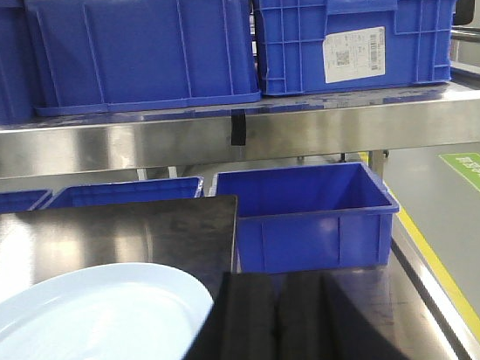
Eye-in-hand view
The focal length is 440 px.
how wide would u say the white label seen at (353, 53) is
To grasp the white label seen at (353, 53), the gripper must open about 10 cm.

At what distance from the camera does the blue bin seen at (147, 49) appear?
By my estimate, the blue bin seen at (147, 49) is 66 cm from the camera.

From the camera's point of view, is the plate seen at (96, 337) or the white label seen at (353, 53) farther away?
Checking the white label seen at (353, 53) against the plate seen at (96, 337), the farther from the camera turns out to be the white label.

Range to the blue crate seen at (296, 21)?
The depth at the blue crate seen at (296, 21) is 67 cm.

